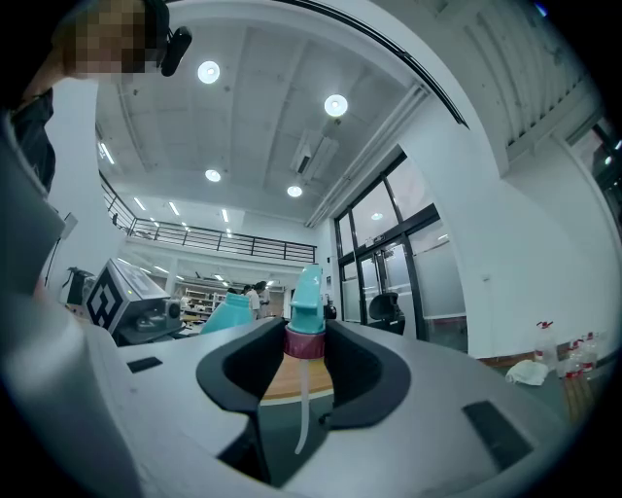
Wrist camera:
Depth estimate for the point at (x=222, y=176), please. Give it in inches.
Roughly 143.6 inches.

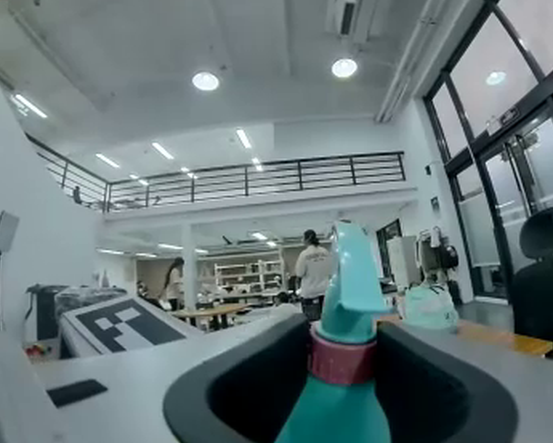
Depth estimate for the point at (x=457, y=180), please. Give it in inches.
Roughly 129.3 inches.

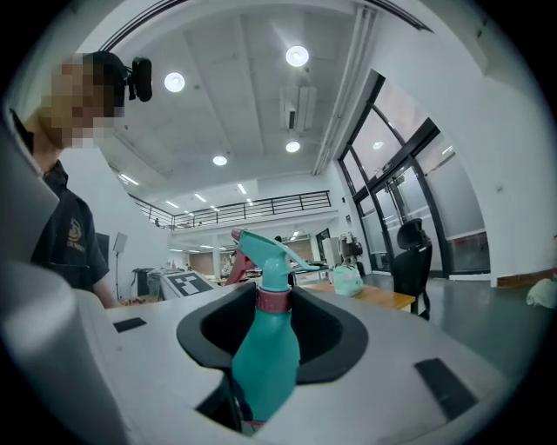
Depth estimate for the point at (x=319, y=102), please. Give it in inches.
Roughly 109.5 inches.

